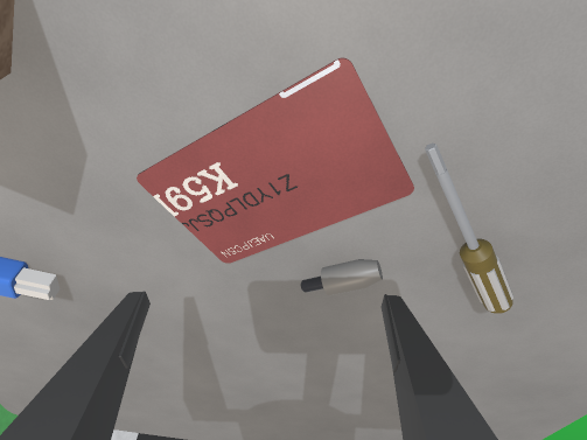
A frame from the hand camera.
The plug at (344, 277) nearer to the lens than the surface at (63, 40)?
no
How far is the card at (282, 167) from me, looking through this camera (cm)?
13.0 cm
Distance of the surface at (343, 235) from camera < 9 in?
yes
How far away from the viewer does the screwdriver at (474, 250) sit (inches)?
5.5 in
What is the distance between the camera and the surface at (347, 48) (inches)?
4.1 in
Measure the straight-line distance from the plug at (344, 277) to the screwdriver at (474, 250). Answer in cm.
4.9 cm
